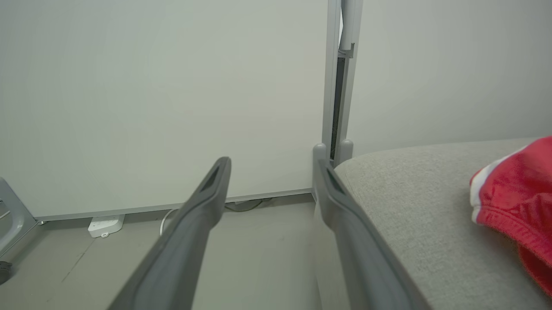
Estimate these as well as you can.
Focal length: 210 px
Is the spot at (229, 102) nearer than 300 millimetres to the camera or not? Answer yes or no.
no
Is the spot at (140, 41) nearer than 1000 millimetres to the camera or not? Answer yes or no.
yes
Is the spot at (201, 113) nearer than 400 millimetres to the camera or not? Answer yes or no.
no
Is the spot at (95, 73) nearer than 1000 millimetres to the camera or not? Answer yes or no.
yes
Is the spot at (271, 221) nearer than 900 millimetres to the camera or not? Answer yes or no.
yes
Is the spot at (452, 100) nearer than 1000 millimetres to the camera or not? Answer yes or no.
yes
